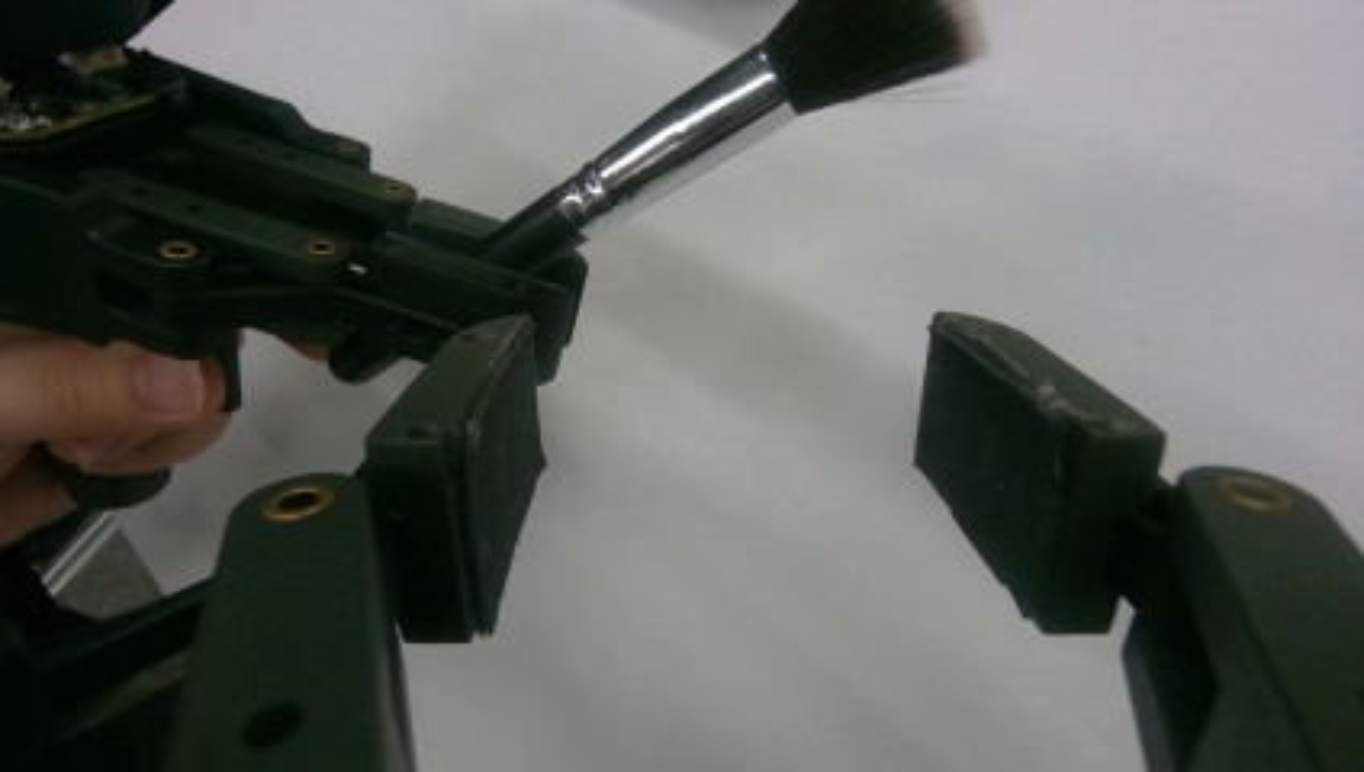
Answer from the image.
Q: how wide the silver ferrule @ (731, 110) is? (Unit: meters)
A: That'd be about 0.013 m.
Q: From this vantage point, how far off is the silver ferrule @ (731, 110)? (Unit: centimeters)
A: 12.2 cm.
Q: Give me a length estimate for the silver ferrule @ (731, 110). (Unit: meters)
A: Estimated 0.046 m.
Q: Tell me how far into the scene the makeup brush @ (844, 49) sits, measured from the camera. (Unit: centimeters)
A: Approximately 11.3 cm.
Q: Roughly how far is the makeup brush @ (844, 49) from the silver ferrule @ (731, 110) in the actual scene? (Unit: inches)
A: ~0.8 in
